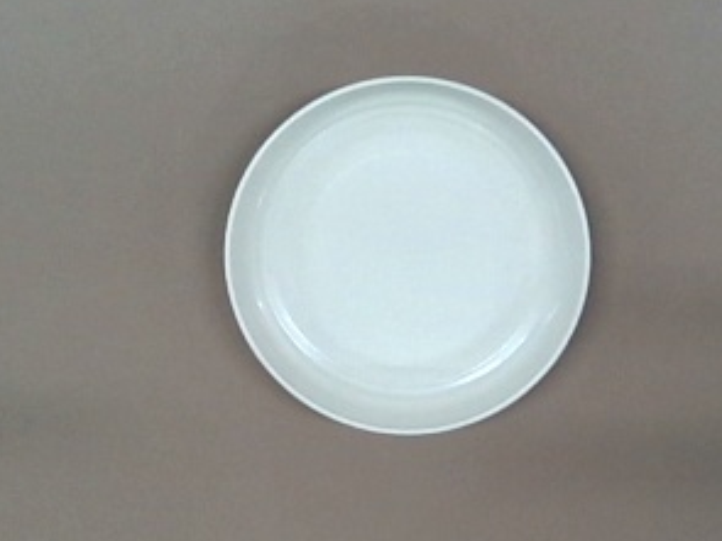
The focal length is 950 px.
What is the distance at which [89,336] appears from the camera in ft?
1.848

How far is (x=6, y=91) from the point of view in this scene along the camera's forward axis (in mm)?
534

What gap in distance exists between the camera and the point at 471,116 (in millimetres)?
508

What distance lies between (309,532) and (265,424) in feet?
0.250

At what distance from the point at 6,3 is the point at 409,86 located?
0.719 feet

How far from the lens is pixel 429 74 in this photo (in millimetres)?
518

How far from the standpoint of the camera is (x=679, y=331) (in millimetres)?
539

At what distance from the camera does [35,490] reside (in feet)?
1.930

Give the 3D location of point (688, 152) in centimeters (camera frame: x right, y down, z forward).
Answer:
(18.1, -6.4, 51.8)

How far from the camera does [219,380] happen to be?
0.565 m

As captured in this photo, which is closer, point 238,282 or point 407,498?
point 238,282

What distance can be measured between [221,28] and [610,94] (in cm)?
21.1

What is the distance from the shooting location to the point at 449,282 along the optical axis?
0.539 metres

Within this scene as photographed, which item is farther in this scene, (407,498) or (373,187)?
(407,498)

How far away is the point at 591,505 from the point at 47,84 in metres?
0.397

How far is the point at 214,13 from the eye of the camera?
20.42 inches

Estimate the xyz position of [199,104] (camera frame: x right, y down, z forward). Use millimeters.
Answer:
(-87, -89, 530)

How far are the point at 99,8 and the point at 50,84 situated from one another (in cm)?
4.9

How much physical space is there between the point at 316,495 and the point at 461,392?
0.373 feet

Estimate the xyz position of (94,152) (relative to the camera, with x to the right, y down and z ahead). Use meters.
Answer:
(-0.146, -0.064, 0.539)

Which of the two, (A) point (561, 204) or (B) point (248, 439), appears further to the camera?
(B) point (248, 439)
